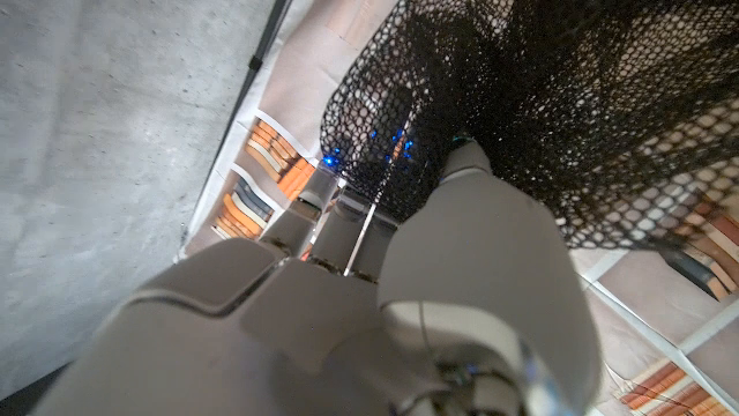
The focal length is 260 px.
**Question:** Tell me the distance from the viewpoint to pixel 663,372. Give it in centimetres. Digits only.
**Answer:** 41.6

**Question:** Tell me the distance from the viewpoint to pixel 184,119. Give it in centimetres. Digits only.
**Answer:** 63.8

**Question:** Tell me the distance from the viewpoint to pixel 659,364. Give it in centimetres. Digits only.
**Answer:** 41.5

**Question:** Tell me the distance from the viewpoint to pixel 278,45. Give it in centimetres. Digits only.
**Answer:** 51.9

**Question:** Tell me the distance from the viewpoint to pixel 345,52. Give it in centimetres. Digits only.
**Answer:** 48.2

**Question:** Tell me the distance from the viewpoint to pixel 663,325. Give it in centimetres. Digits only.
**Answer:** 40.6

